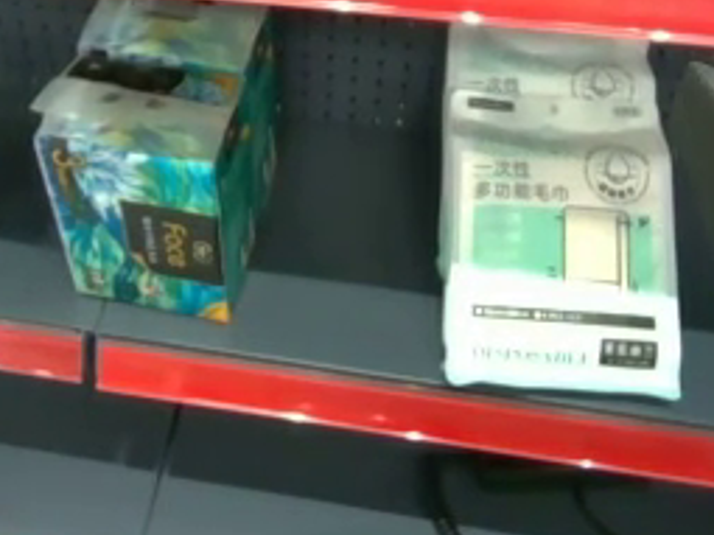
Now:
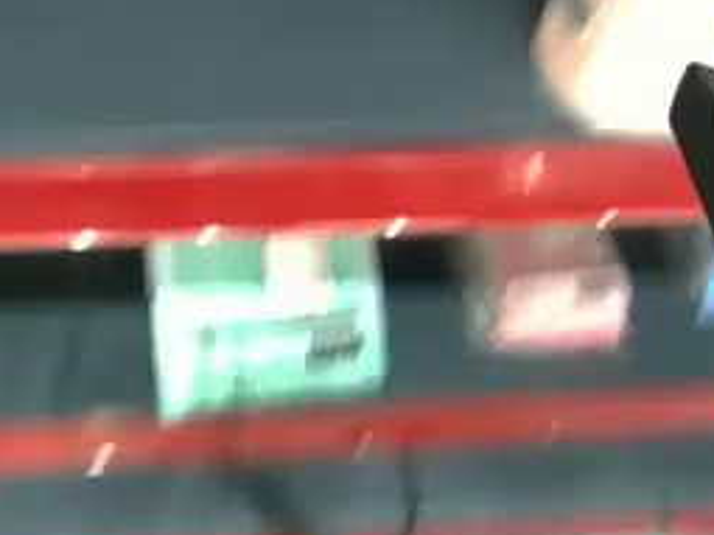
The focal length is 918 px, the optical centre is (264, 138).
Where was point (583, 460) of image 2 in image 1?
out of view
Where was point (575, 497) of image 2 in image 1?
out of view
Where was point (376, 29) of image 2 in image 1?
out of view
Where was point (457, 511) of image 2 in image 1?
out of view
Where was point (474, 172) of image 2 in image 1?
out of view
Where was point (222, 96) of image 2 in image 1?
out of view
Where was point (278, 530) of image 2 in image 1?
out of view
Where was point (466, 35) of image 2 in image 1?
out of view
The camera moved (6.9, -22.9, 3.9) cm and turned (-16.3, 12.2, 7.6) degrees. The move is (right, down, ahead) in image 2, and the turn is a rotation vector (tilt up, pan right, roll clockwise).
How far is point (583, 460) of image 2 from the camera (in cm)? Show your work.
Same point in image 1: out of view, so can't triangulate
Estimated depth ≈ 108.0 cm
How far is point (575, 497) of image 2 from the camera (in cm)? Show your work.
Same point in image 1: out of view, so can't triangulate
Estimated depth ≈ 106.2 cm
